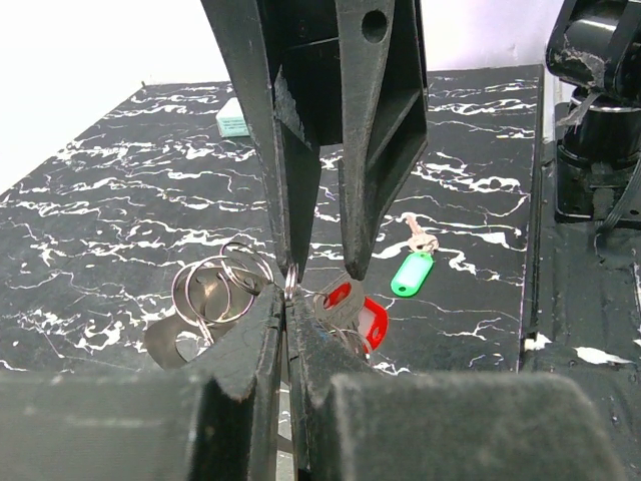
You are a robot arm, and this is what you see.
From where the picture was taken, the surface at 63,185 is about 59.5 centimetres away.
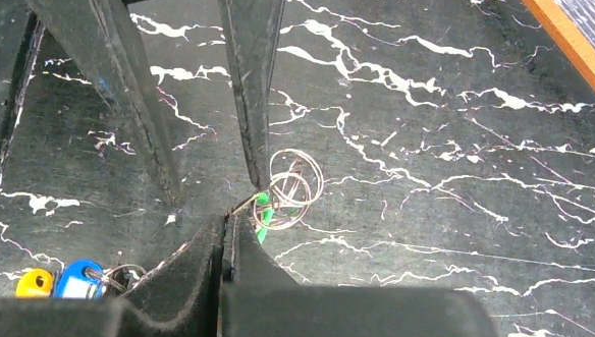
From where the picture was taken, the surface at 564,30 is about 37.3 centimetres away.
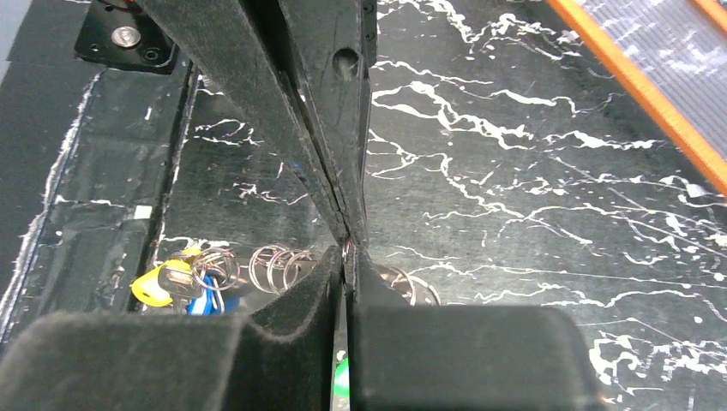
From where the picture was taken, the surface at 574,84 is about 36.0 centimetres away.
